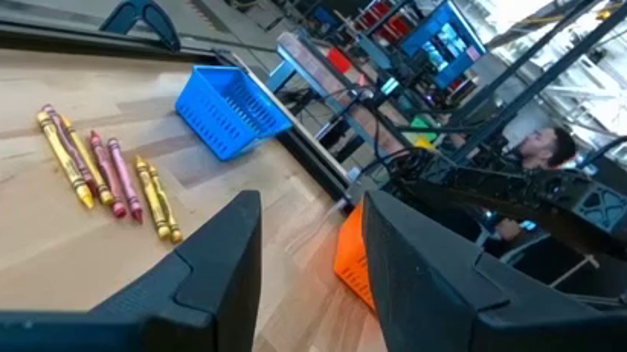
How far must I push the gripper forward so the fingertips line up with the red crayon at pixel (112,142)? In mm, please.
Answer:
Still 295 mm.
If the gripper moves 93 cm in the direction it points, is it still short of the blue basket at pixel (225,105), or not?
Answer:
no
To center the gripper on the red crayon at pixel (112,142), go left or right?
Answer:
Should be left.
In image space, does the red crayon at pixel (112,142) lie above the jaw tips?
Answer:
Yes.
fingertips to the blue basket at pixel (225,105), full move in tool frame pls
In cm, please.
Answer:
The TCP reaches the blue basket at pixel (225,105) after a tool-frame translation of 6.5 cm to the left, 10.5 cm down and 42.7 cm forward.
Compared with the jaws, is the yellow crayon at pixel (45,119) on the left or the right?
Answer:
Should be left.
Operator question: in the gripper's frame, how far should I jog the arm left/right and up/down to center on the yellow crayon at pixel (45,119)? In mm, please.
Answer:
In the gripper frame, pointing the fingers straight at the yellow crayon at pixel (45,119) calls for a shift of 187 mm to the left and 66 mm down.
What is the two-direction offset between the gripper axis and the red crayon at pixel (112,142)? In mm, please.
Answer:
To line the gripper up with the red crayon at pixel (112,142) in its own frame, it should move 149 mm to the left and 98 mm down.
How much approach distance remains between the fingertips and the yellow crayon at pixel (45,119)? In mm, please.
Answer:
The yellow crayon at pixel (45,119) is 263 mm ahead.
